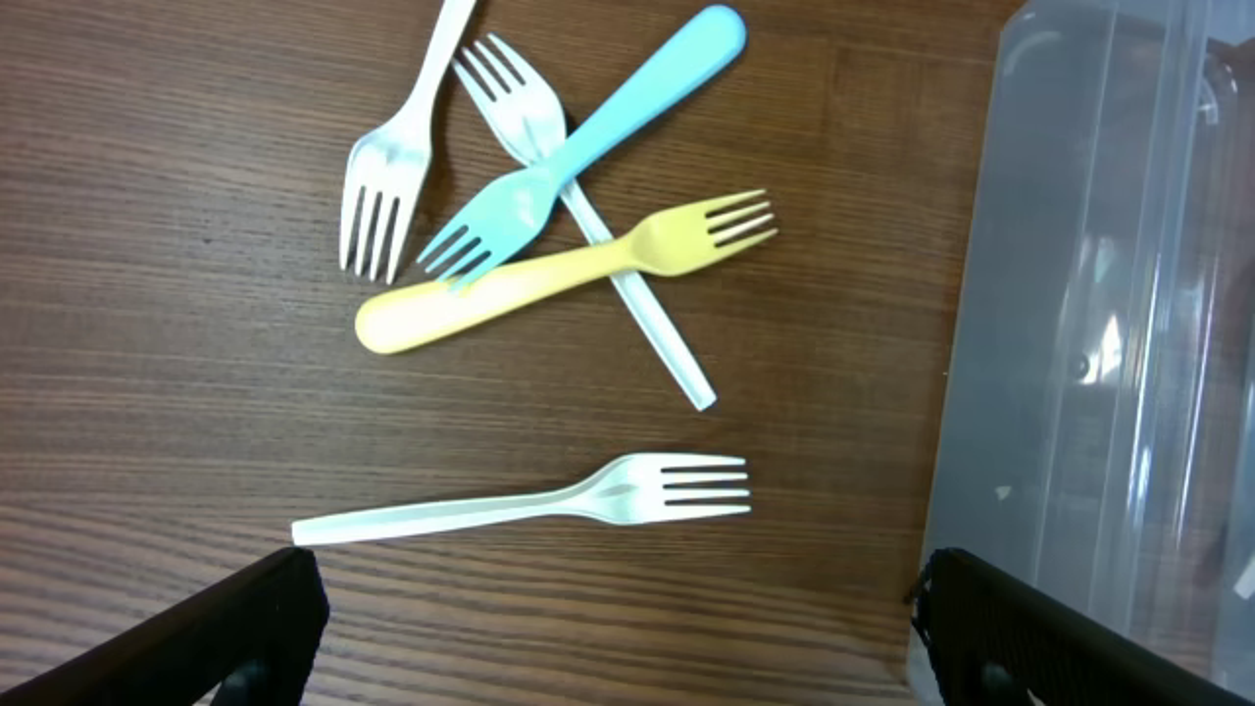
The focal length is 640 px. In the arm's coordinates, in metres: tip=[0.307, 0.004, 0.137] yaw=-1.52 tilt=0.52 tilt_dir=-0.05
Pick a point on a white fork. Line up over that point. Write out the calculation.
White fork: at (630, 493)
Spot straight below the gripper: (602, 467)
Offset right in the image ~ 0.011 m
Offset up in the image ~ -0.010 m
Image right, in the arm's axes = (cos(yaw), sin(yaw)) = (cos(-1.52), sin(-1.52)) = (0.051, -0.999)
Image up, in the arm's axes = (-sin(yaw), cos(yaw)) = (0.999, 0.051)
Move = offset right * image right + offset up * image up = 0.011 * (0.051, -0.999) + (-0.010) * (0.999, 0.051) = (-0.009, -0.011) m
Target = tip + move = (0.307, 0.004) + (-0.009, -0.011) = (0.298, -0.007) m
Length of the move = sqrt((-0.009)**2 + (-0.011)**2) = 0.014 m
Lined up to begin with (within 0.02 m)? 0.014 < 0.02, so yes
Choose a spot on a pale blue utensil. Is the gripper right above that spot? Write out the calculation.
Pale blue utensil: at (499, 224)
Spot straight below the gripper: (602, 467)
Offset right in the image ~ -0.040 m
Offset up in the image ~ 0.089 m
Image right, in the arm's axes = (cos(yaw), sin(yaw)) = (cos(-1.52), sin(-1.52)) = (0.051, -0.999)
Image up, in the arm's axes = (-sin(yaw), cos(yaw)) = (0.999, 0.051)
Move = offset right * image right + offset up * image up = -0.040 * (0.051, -0.999) + 0.089 * (0.999, 0.051) = (0.087, 0.044) m
Target = tip + move = (0.307, 0.004) + (0.087, 0.044) = (0.394, 0.048) m
Length of the move = sqrt(0.087**2 + 0.044**2) = 0.097 m
Lined up (within 0.02 m)? 0.097 >= 0.02, so no
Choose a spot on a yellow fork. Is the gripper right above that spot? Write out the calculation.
Yellow fork: at (416, 314)
Spot straight below the gripper: (602, 467)
Offset right in the image ~ -0.069 m
Offset up in the image ~ 0.056 m
Image right, in the arm's axes = (cos(yaw), sin(yaw)) = (cos(-1.52), sin(-1.52)) = (0.051, -0.999)
Image up, in the arm's axes = (-sin(yaw), cos(yaw)) = (0.999, 0.051)
Move = offset right * image right + offset up * image up = -0.069 * (0.051, -0.999) + 0.056 * (0.999, 0.051) = (0.052, 0.072) m
Target = tip + move = (0.307, 0.004) + (0.052, 0.072) = (0.359, 0.076) m
Length of the move = sqrt(0.052**2 + 0.072**2) = 0.089 m
Lined up (within 0.02 m)? 0.089 >= 0.02, so no
